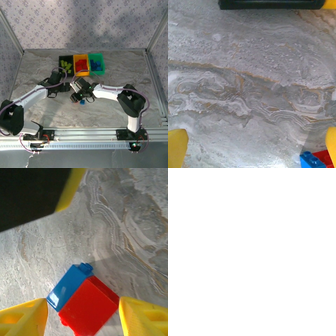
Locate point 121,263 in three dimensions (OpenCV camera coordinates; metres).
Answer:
(0.036, 0.011, 0.130)

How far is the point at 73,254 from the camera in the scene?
0.143 metres

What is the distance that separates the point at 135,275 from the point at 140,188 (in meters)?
0.084

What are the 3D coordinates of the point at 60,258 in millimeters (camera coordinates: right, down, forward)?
(-25, 7, 146)

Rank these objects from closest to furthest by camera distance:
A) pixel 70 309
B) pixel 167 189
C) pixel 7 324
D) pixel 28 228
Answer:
pixel 7 324 < pixel 70 309 < pixel 167 189 < pixel 28 228

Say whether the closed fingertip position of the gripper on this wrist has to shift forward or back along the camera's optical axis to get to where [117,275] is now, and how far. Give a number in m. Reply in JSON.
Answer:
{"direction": "forward", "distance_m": 0.037}

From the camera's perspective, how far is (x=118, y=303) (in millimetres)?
103

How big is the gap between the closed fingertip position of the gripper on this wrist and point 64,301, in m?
0.021

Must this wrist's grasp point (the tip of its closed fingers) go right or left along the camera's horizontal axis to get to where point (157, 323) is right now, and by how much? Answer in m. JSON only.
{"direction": "right", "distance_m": 0.032}

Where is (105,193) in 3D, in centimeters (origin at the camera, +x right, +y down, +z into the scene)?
(2.2, -6.0, 14.1)

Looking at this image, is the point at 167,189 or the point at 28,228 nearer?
the point at 167,189

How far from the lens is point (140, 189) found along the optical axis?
0.132m

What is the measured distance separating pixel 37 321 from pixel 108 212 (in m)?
0.113

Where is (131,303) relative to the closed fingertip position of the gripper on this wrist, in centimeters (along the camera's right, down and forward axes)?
(2.8, -0.6, -1.4)

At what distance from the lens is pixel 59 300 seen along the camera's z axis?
10.9 cm

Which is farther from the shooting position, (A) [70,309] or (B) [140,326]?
(A) [70,309]

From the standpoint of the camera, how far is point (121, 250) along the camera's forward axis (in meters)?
0.132

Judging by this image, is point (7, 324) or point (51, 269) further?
point (51, 269)

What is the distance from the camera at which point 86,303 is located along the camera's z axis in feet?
0.339

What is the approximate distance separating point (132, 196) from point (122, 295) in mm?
96

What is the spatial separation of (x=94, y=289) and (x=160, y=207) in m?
0.096

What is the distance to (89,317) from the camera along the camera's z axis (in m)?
0.102

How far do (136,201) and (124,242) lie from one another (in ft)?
0.137

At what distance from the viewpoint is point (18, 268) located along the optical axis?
0.517 ft

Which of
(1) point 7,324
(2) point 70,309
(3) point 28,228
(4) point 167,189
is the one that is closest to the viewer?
(1) point 7,324

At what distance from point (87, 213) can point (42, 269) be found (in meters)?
0.079

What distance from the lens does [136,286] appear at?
0.410 feet
